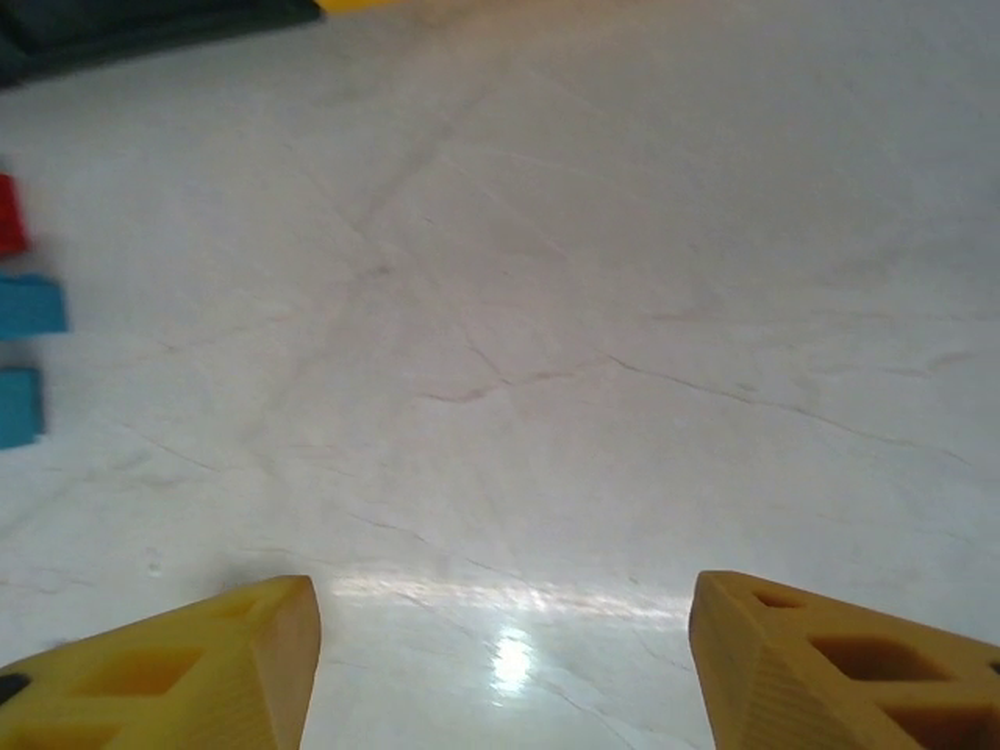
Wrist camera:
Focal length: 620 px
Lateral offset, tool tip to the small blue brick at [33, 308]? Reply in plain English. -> For the small blue brick at [33, 308]: 18.5 centimeters to the left.
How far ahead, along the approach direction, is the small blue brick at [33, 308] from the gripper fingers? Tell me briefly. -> 16.0 centimeters in the pointing direction.
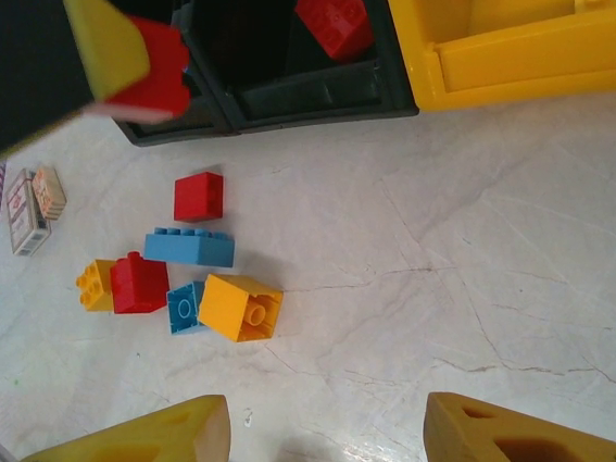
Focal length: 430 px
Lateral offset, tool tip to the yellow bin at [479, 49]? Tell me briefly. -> For the yellow bin: 6.2 centimeters to the right.
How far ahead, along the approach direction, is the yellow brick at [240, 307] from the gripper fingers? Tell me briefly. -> 14.6 centimeters in the pointing direction.
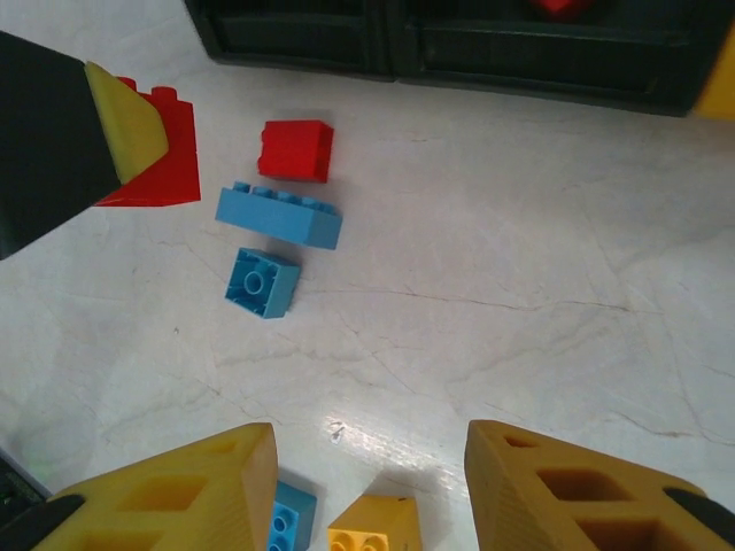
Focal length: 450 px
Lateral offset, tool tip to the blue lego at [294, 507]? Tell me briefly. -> For the blue lego at [294, 507]: 3.9 centimeters to the left.
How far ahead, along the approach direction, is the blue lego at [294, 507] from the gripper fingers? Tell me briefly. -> 9.7 centimeters in the pointing direction.
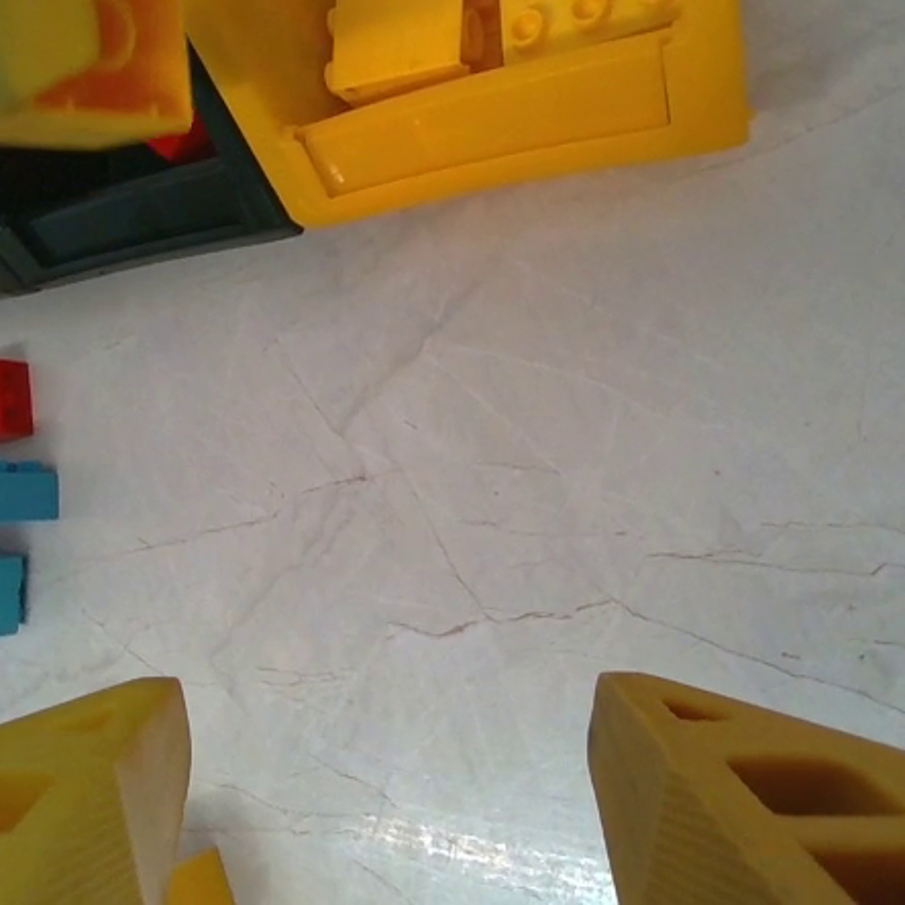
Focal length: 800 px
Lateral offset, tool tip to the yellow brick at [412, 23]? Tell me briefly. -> For the yellow brick at [412, 23]: 0.8 centimeters to the right.
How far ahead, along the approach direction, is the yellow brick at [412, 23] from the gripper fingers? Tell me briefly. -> 16.6 centimeters in the pointing direction.
